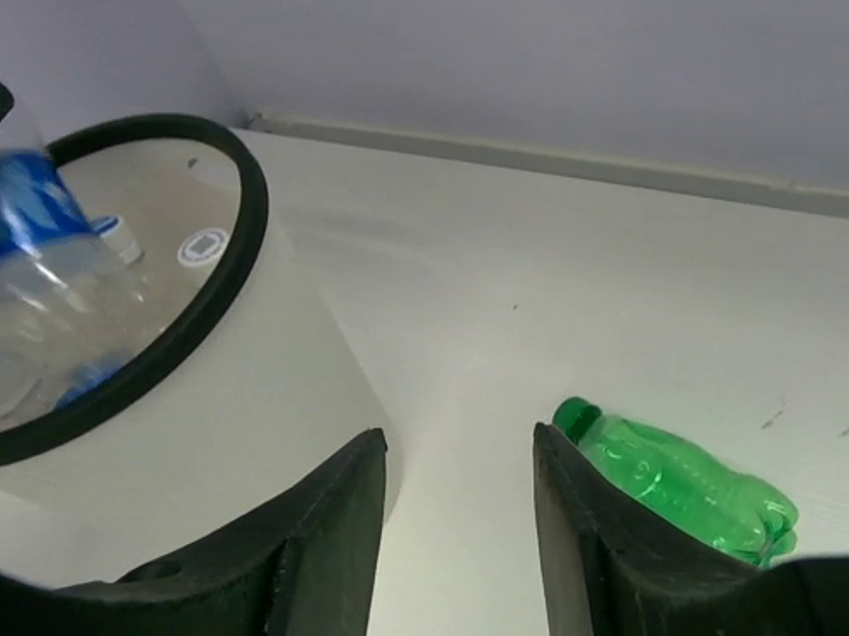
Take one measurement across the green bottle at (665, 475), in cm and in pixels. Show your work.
True size ≈ 15.4 cm
Opposite edges: (553, 416), (795, 544)
Size in the image = √((795 - 553)² + (544 - 416)²) = 274 px
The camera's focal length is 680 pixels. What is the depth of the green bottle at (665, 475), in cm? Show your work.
Distance from the camera = focal length × true size / size in the image = 680 × 15.4 / 274 = 38.2 cm
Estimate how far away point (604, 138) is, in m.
0.60
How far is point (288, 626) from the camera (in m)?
0.07
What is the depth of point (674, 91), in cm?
53.2
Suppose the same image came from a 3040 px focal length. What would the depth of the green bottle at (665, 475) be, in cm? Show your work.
Distance from the camera = focal length × true size / size in the image = 3040 × 15.4 / 274 = 170.9 cm
